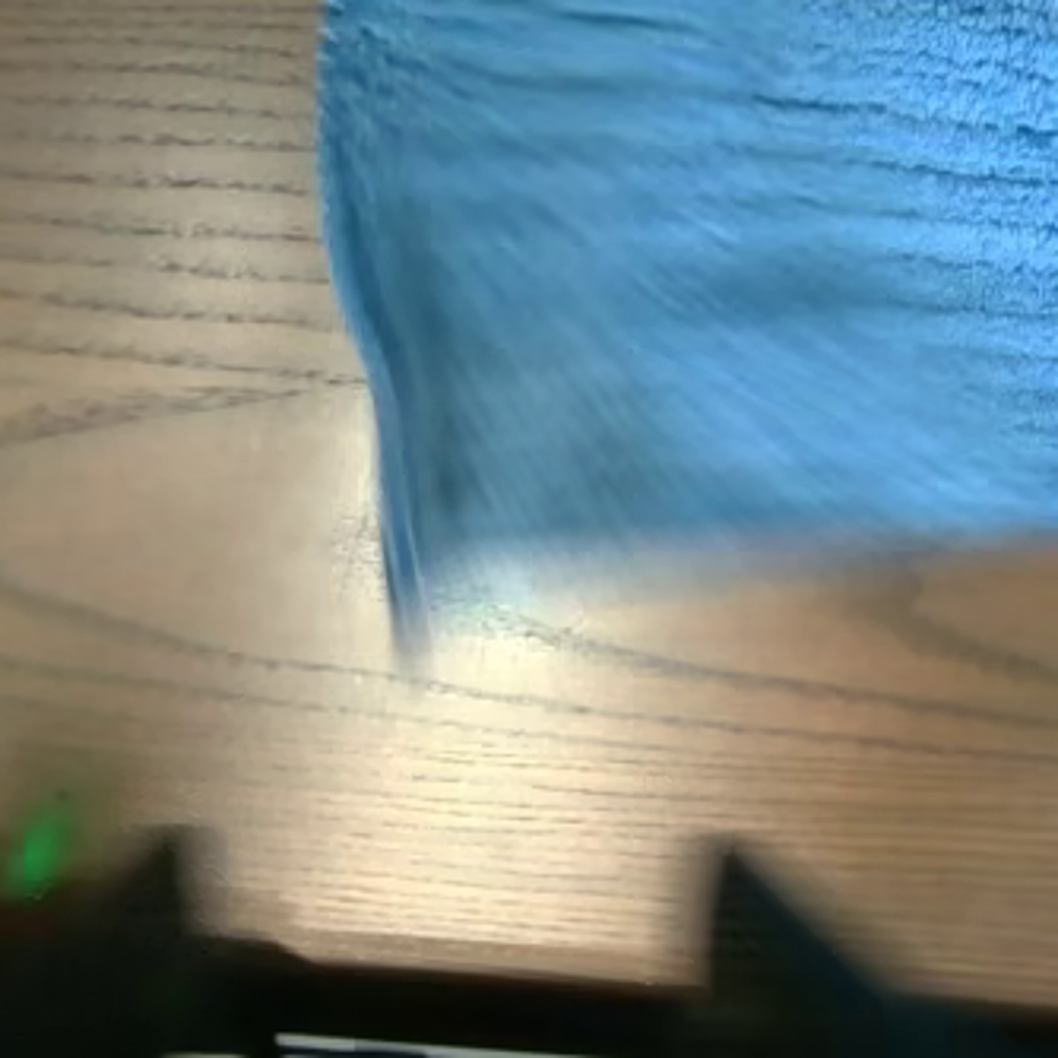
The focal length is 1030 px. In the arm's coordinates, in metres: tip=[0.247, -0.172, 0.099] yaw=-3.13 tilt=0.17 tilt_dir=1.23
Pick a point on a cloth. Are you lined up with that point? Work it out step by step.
Cloth: pixel (879, 245)
Where the gripper would land: (473, 356)
Offset right in the image ≈ 0.064 m
Offset up in the image ≈ 0.025 m
Image right, in the arm's axes = (cos(yaw), sin(yaw)) = (cos(-3.13), sin(-3.13)) = (-1.000, -0.012)
Image up, in the arm's axes = (-sin(yaw), cos(yaw)) = (0.012, -1.000)
Move = offset right × image right + offset up × image up = 0.064 × (-1.000, -0.012) + 0.025 × (0.012, -1.000) = (-0.064, -0.026) m
New position = tip + move = (0.247, -0.172) + (-0.064, -0.026) = (0.183, -0.198) m
Distance to move = √((-0.064)² + (-0.026)²) = 0.069 m
Lined up (within 0.02 m)? 0.069 ≥ 0.02, so no
